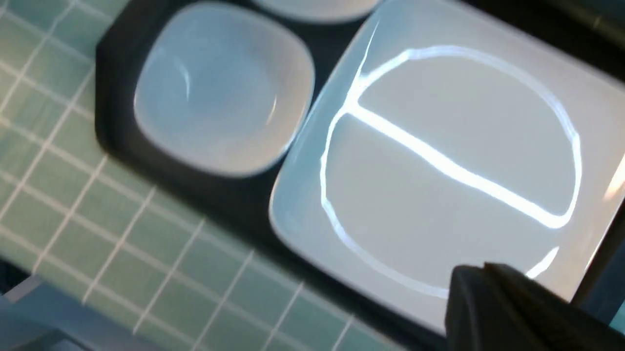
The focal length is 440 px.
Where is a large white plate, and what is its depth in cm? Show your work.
Location: (454, 157)
Edge pixels: (317, 100), (599, 242)
Apparent size = sqrt((599 - 317)^2 + (242 - 100)^2) = 316 px
Physical size ≈ 23.8 cm
Depth = focal length * physical size / apparent size = 440 * 23.8 / 316 = 33.1 cm
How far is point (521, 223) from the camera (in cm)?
34.6
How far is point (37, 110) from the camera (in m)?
0.363
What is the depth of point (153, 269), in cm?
35.6
